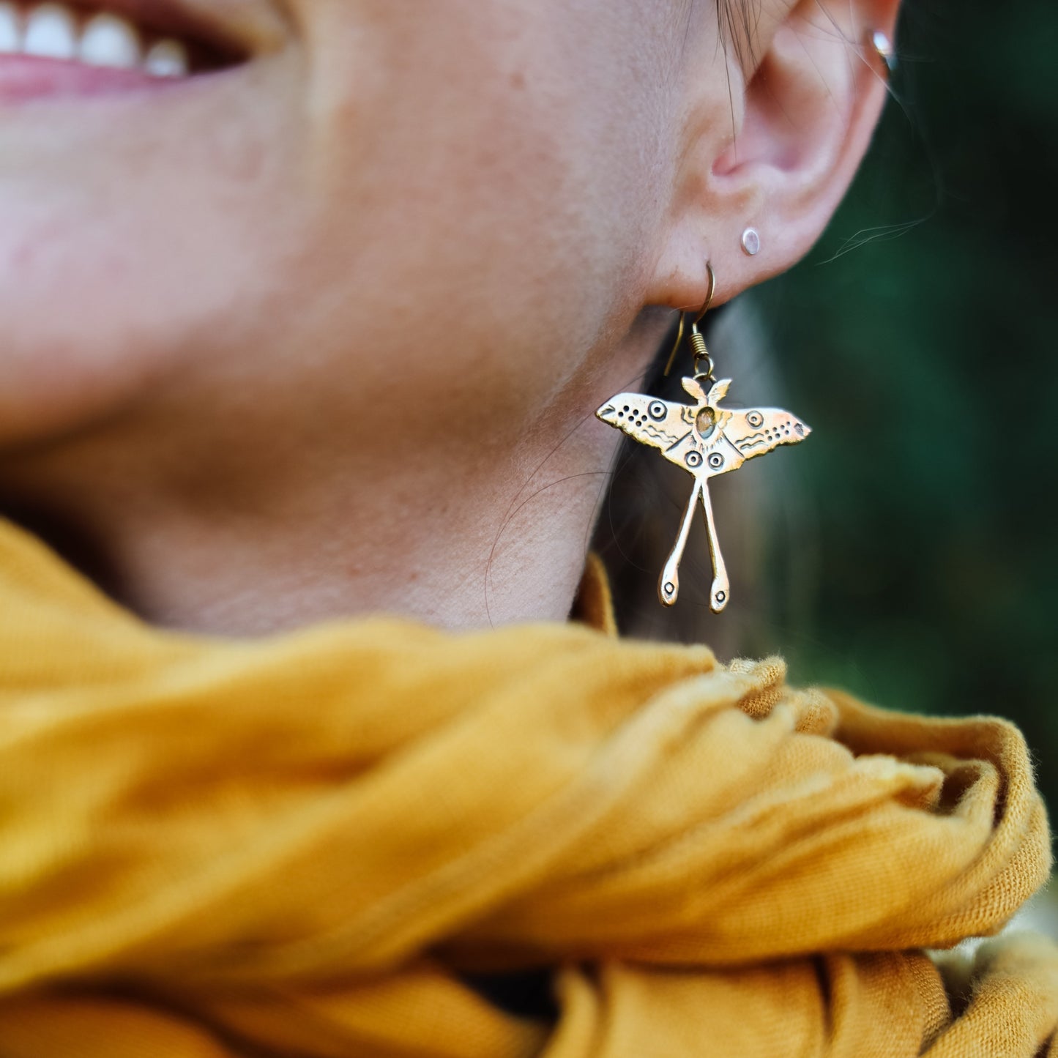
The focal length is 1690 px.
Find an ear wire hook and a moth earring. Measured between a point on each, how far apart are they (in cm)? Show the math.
Ear wire hook: at (695, 332), depth ≈ 24.7 cm
Moth earring: at (701, 442), depth ≈ 24.0 cm
Difference across the image ≈ 1.7 cm
Depth difference = 24.7 - 24.0 = 0.7 cm
Total distance = √(difference across the image² + depth difference²) = √(1.7² + 0.7²) = 1.8 cm
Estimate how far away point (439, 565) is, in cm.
22.0
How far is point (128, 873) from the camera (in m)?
0.179
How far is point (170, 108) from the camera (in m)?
0.200
